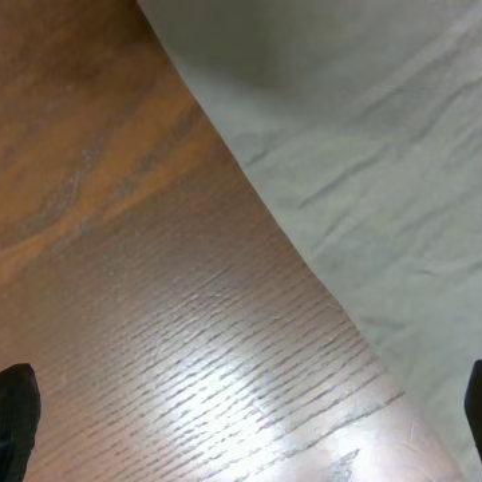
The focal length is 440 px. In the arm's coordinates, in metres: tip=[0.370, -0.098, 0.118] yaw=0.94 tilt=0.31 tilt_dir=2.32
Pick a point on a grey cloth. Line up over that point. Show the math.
Grey cloth: at (450, 129)
Where the gripper would land: (236, 278)
Error right in the image ≈ 0.095 m
Error up in the image ≈ 0.070 m
Image right, in the arm's axes = (cos(yaw), sin(yaw)) = (cos(0.94), sin(0.94)) = (0.590, 0.808)
Image up, in the arm's axes = (-sin(yaw), cos(yaw)) = (-0.808, 0.590)
Move = error right × image right + error up × image up = 0.095 × (0.590, 0.808) + 0.070 × (-0.808, 0.590) = (-0.001, 0.118) m
New position = tip + move = (0.370, -0.098) + (-0.001, 0.118) = (0.369, 0.020) m
Length of the move = √((-0.001)² + 0.118²) = 0.118 m
Lined up before the move (within 0.02 m)? 0.118 ≥ 0.02, so no
